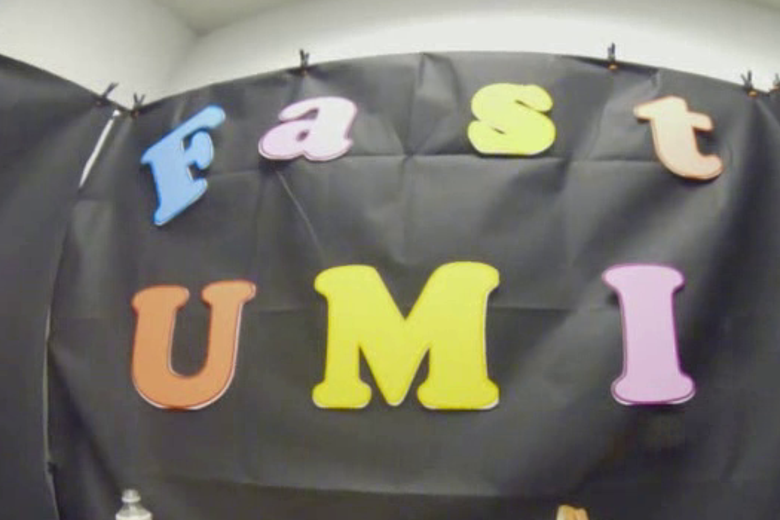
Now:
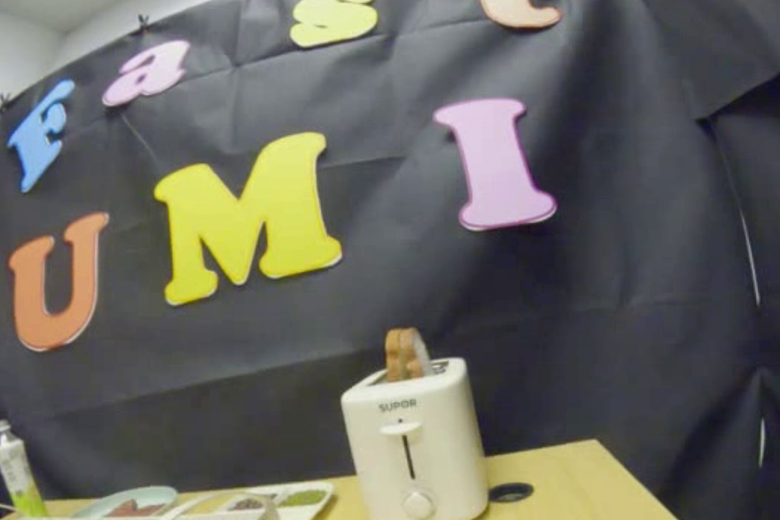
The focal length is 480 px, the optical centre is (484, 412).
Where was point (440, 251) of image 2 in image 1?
[588, 417]
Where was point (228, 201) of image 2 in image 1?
[393, 317]
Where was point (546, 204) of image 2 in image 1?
[686, 387]
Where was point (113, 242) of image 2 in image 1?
[259, 320]
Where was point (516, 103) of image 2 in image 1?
[677, 274]
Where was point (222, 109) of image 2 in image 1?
[393, 205]
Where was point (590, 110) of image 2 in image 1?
[735, 289]
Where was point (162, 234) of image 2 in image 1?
[318, 329]
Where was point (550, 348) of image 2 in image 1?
[661, 510]
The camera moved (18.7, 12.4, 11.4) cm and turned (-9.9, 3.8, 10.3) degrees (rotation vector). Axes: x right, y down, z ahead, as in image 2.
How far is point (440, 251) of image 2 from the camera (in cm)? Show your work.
Match in image 1: (588, 417)
Lens distortion: too large to triangulate
Depth by eye ≈ 73.1 cm
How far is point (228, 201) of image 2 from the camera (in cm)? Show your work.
Match in image 1: (393, 317)
Lens distortion: too large to triangulate
Depth by eye ≈ 68.5 cm
